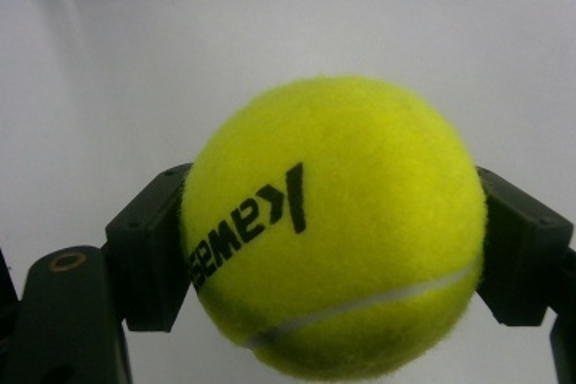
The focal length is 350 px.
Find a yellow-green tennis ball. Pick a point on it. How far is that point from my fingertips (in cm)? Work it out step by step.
Where the fingertips would meet: at (324, 212), depth ≈ 11.2 cm
Yellow-green tennis ball: at (333, 205), depth ≈ 6.0 cm
Forward = object depth − fingertip depth = 6.0 − 11.2 = -5.2 cm
Right of the fingertips ≈ -0.3 cm
Down from the fingertips ≈ -0.4 cm
Distance = √(forward² + right² + down²) = √((-5.2)² + (-0.3)² + (-0.4)²) = 5.2 cm
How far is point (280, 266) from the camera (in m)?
0.063
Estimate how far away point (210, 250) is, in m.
0.071
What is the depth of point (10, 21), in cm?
22.4
